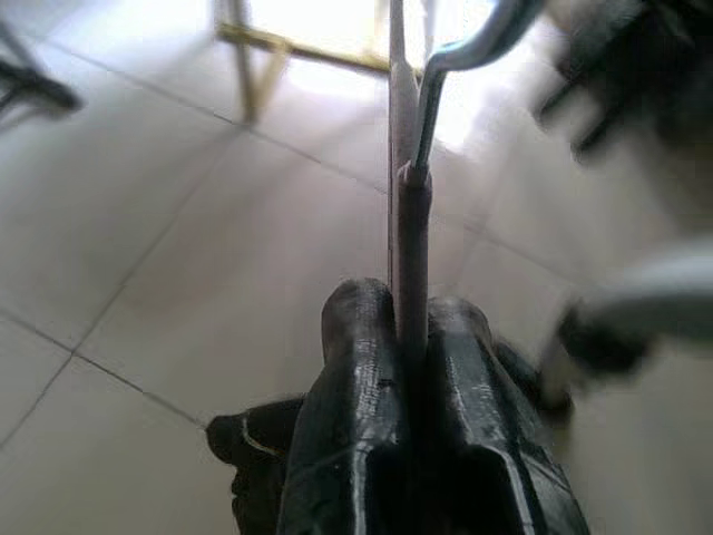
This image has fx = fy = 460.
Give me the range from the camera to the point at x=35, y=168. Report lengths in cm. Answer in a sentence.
I'd say 90.1cm.
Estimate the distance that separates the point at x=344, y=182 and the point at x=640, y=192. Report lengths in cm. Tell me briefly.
Around 60.1cm, point to point.
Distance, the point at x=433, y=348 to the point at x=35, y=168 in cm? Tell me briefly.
Somewhere around 108.4cm.
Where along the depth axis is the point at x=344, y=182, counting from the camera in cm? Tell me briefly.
Around 89.6cm.
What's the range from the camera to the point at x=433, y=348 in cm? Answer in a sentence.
It's roughly 7.3cm from the lens.
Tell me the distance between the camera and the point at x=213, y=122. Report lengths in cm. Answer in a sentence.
The point at x=213, y=122 sits about 92.9cm away.
